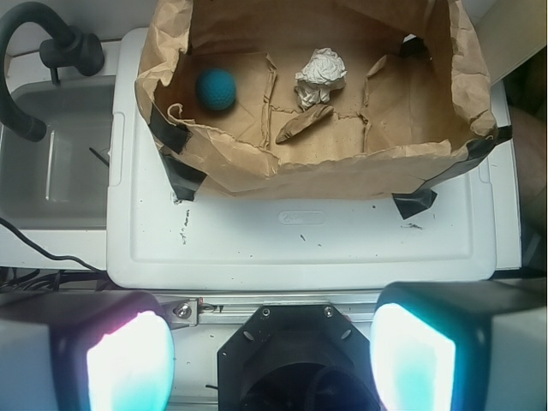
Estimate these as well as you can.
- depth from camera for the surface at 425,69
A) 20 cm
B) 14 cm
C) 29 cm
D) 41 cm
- C)
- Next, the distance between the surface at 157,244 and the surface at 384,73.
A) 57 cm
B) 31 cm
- B)
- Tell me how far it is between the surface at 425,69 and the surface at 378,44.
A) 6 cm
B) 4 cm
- A)
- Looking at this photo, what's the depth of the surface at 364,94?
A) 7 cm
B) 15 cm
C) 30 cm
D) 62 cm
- C)
